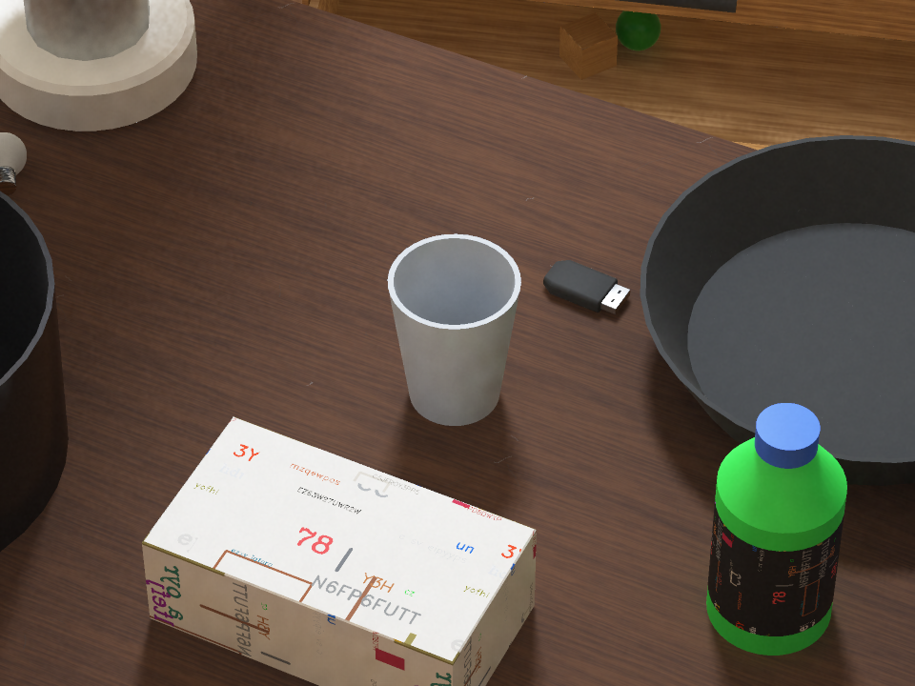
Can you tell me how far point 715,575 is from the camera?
161.8cm

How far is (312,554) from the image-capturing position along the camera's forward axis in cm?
159.7

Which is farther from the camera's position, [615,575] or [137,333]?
[137,333]

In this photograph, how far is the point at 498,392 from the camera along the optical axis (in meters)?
1.737

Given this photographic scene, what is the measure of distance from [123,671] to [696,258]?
397mm

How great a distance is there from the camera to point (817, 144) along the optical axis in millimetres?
1820

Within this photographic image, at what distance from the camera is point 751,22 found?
2.798m

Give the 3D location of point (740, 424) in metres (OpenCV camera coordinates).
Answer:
(0.143, 0.041, 1.675)

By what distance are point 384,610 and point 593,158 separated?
39.6cm

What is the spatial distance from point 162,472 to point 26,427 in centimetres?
9.9

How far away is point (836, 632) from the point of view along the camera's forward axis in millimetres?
1641

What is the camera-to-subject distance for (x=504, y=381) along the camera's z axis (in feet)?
5.764

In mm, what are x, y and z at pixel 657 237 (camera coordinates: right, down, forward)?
(106, -56, 1768)

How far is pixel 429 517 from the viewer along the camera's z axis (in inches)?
63.51

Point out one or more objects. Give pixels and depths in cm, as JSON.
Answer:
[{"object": "plug", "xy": [585, 287], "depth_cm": 179.2}, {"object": "bottle", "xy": [776, 535], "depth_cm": 156.5}]

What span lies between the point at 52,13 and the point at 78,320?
188 millimetres

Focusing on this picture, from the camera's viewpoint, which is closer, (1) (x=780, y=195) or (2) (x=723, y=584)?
(2) (x=723, y=584)

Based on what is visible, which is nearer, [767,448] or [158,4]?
[767,448]
